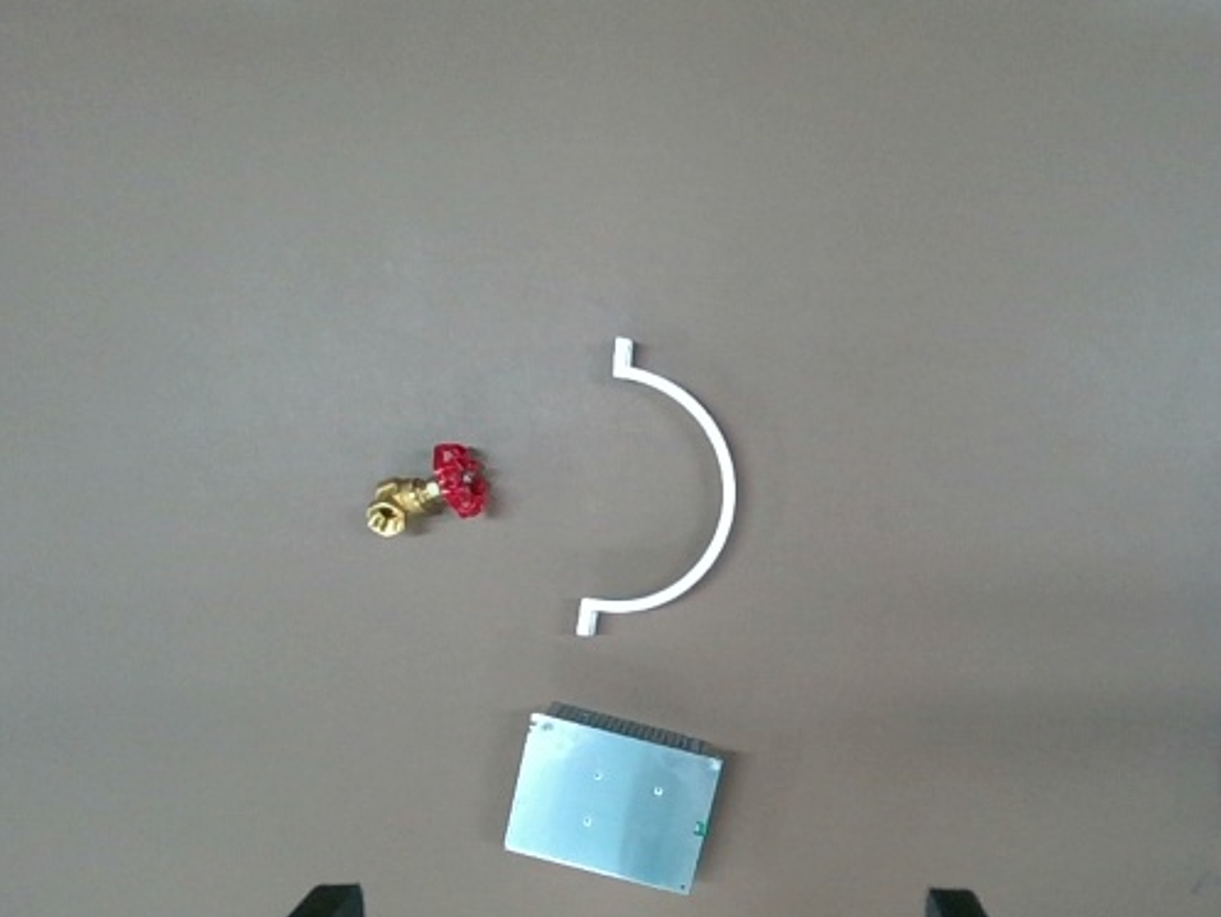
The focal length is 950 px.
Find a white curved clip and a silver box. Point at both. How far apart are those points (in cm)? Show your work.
White curved clip: pixel (677, 393), depth ≈ 61.6 cm
Silver box: pixel (616, 793), depth ≈ 63.3 cm
Difference in the image plane ≈ 26.6 cm
Depth difference = 63.3 - 61.6 = 1.7 cm
Total distance = √(difference in the image plane² + depth difference²) = √(26.6² + 1.7²) = 26.7 cm
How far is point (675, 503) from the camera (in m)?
0.646
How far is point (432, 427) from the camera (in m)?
0.649
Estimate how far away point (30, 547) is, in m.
0.675
